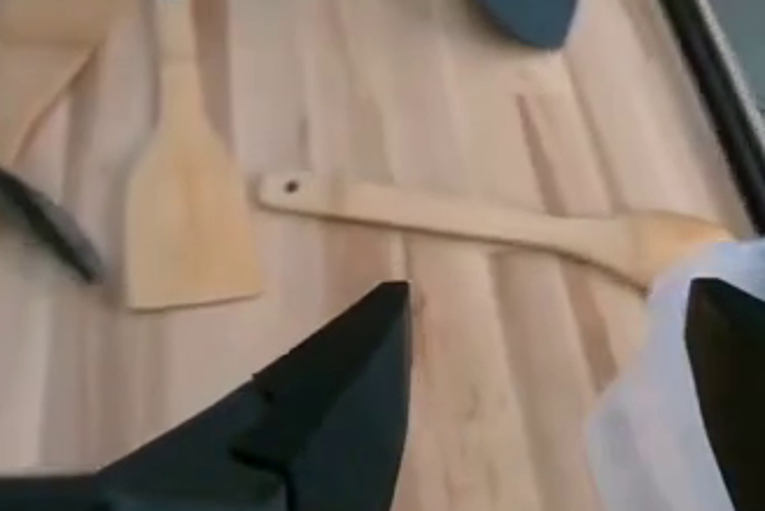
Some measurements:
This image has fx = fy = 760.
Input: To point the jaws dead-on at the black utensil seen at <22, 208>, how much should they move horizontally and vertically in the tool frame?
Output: 247 mm to the left; 92 mm down
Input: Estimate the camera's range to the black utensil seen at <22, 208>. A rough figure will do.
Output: 378 mm
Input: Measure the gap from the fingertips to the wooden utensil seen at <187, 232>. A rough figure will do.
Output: 336 mm
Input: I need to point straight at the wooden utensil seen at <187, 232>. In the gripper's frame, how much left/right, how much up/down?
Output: 171 mm to the left; 112 mm down
